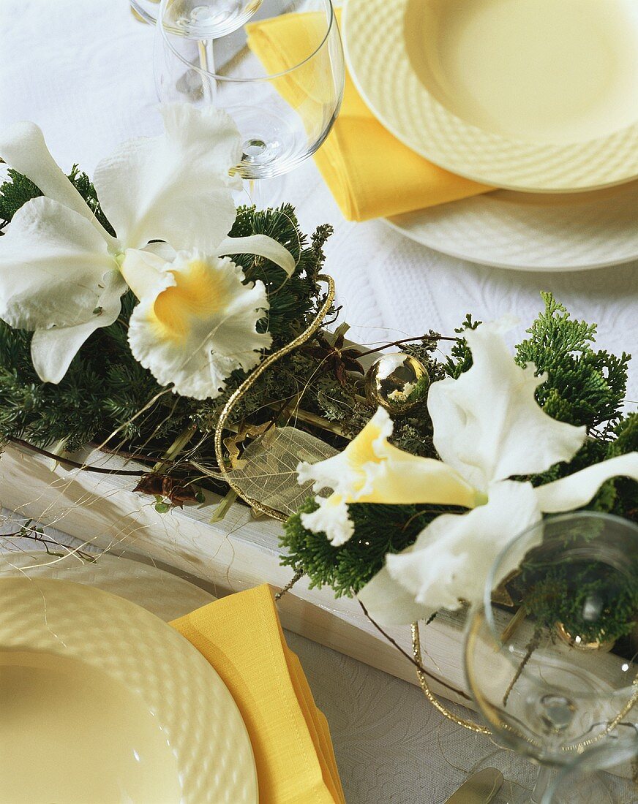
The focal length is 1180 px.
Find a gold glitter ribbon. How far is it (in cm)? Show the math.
Pixel: (251, 381)
Endpoints: (229, 484), (321, 275)
Size in the image = √((321 - 229)² + (484 - 275)²) = 228 px
Physical size ≈ 11.8 cm
Depth = focal length × physical size / size in the image = 1180 × 11.8 / 228 = 61.1 cm
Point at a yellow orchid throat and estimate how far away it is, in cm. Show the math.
Pixel: (380, 480)
Endpoints: (300, 482), (482, 492)
Size in the image = √((482 - 300)² + (492 - 482)²) = 182 px
Physical size ≈ 7.7 cm
Depth = focal length × physical size / size in the image = 1180 × 7.7 / 182 = 49.9 cm
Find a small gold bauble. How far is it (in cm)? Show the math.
Pixel: (396, 382)
Endpoints: (365, 388), (428, 376)
Size in the image = √((428 - 365)² + (388 - 376)²) = 64 px
Physical size ≈ 3.3 cm
Depth = focal length × physical size / size in the image = 1180 × 3.3 / 64 = 60.8 cm
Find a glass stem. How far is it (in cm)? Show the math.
Pixel: (208, 69)
Endpoints: (205, 39), (211, 105)
Size in the image = √((211 - 205)² + (105 - 39)²) = 66 px
Physical size ≈ 4.5 cm
Depth = focal length × physical size / size in the image = 1180 × 4.5 / 66 = 80.5 cm
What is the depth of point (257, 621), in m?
0.65
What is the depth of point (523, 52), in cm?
84.5
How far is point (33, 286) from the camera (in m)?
0.57
